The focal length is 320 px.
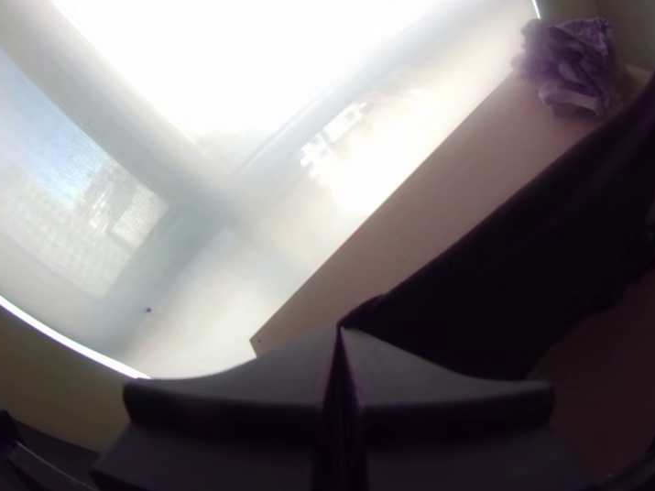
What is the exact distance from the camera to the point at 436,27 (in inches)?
26.91

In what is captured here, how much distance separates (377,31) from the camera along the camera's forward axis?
0.637 m

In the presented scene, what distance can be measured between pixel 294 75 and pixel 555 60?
0.569 metres

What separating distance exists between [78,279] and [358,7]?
0.924 meters

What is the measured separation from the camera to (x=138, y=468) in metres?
0.029

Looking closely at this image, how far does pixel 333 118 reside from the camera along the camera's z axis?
2.302 ft

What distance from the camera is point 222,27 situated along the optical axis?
0.505 metres

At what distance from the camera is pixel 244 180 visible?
26.76 inches

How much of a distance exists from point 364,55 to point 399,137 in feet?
0.797

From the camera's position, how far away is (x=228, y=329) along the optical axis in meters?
0.831

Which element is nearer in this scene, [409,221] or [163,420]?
[163,420]

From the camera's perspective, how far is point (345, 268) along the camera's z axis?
0.639m

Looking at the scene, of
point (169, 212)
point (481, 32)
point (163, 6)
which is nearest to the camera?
point (163, 6)

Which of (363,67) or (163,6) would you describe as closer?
(163,6)

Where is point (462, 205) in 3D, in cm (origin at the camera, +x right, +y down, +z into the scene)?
(25.5, -7.7, 55.9)

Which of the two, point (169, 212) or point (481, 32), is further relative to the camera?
point (481, 32)

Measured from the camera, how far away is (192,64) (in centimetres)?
51.9

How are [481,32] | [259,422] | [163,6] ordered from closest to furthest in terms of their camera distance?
[259,422] < [163,6] < [481,32]

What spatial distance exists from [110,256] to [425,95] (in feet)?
2.938

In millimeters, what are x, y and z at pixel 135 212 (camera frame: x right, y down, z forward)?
(-420, -72, 597)

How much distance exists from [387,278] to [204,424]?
54.3 centimetres

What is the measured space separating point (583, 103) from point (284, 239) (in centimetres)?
77.6

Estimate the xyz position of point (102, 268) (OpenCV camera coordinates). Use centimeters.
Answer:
(-52.9, 5.2, 60.3)
